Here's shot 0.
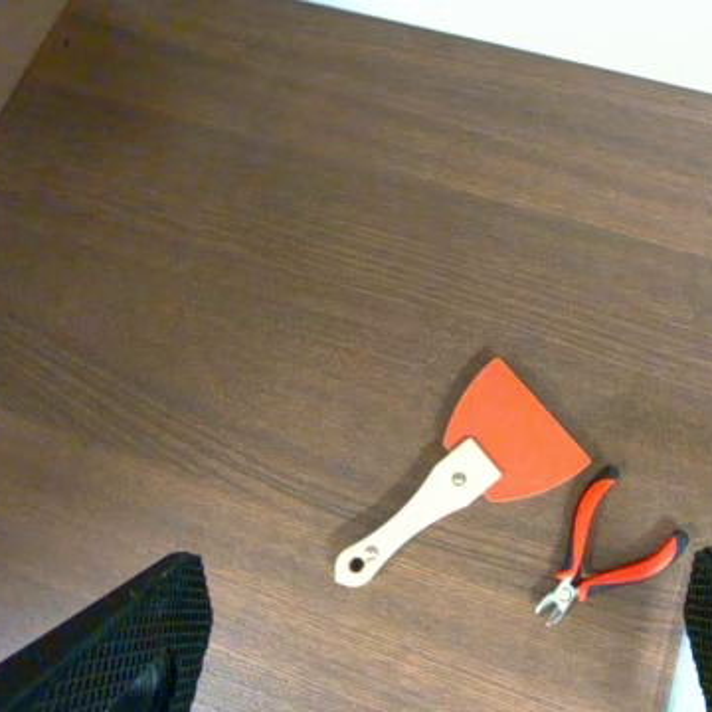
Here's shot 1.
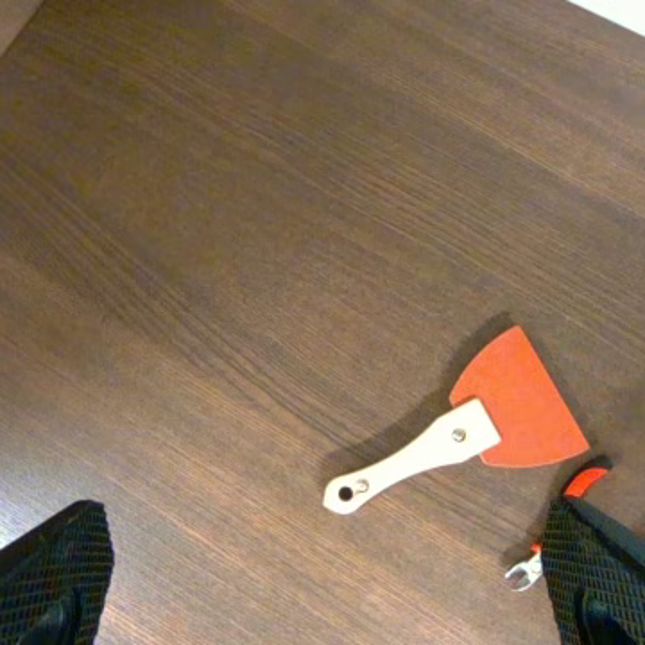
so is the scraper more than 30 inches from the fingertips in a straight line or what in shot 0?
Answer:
no
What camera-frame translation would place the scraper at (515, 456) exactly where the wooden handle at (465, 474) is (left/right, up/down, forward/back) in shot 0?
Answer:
1.4 inches left, 0.5 inches down and 0.2 inches back
